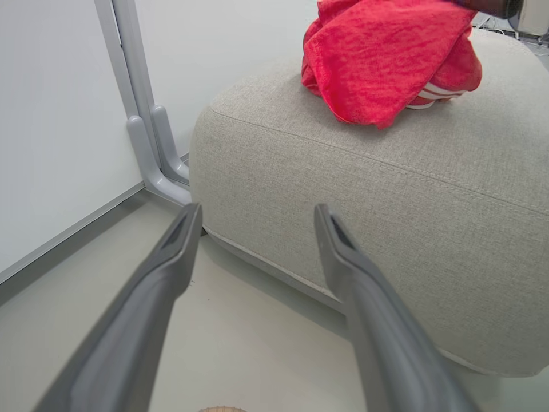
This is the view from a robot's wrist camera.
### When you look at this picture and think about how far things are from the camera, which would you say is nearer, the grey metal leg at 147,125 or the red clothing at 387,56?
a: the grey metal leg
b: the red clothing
b

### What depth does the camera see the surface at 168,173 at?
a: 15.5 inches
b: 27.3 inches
b

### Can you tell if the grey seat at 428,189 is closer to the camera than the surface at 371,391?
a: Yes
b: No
b

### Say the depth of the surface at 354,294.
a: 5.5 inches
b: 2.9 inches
b

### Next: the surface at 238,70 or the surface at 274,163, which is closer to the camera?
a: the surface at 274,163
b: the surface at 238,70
a

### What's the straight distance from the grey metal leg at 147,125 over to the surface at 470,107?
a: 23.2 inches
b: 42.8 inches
a

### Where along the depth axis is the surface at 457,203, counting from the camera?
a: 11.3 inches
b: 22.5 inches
a

